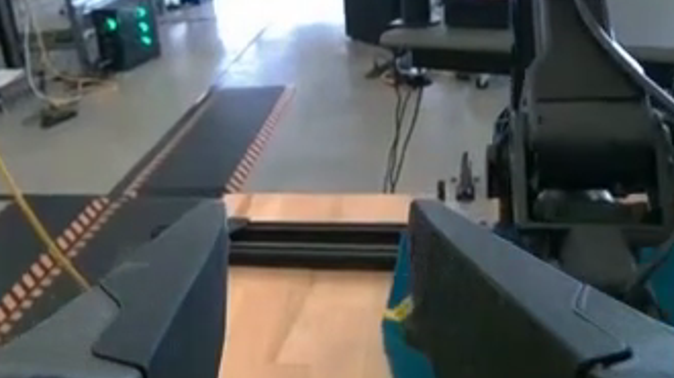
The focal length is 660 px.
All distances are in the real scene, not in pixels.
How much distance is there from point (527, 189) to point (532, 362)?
1.115 feet

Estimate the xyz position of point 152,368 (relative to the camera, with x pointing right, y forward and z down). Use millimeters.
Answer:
(-18, 63, 17)

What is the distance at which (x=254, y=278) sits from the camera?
75.2cm

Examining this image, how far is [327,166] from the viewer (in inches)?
115.64

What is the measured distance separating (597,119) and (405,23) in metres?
0.812

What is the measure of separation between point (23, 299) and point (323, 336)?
6.080ft

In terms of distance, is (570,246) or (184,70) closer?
(570,246)

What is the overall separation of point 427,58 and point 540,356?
1058 millimetres

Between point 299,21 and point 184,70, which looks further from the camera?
point 299,21

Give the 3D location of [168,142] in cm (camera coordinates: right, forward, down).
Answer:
(-86.9, 331.8, -24.0)

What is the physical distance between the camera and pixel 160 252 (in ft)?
0.276

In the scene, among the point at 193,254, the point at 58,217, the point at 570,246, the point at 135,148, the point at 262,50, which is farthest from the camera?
the point at 262,50

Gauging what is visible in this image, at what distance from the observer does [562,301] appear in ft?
0.247

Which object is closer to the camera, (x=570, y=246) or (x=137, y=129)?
(x=570, y=246)

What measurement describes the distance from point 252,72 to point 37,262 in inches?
87.14

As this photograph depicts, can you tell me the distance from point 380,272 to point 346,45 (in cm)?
405.8

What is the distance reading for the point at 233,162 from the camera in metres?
3.052

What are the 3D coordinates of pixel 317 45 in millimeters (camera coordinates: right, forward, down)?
(-147, 4704, -1027)

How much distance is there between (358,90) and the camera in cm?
380.0

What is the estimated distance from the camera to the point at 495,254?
0.088 m

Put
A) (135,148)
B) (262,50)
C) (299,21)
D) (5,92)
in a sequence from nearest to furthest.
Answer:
1. (135,148)
2. (5,92)
3. (262,50)
4. (299,21)

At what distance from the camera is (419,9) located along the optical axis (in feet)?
3.742

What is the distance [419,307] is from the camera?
0.102 meters
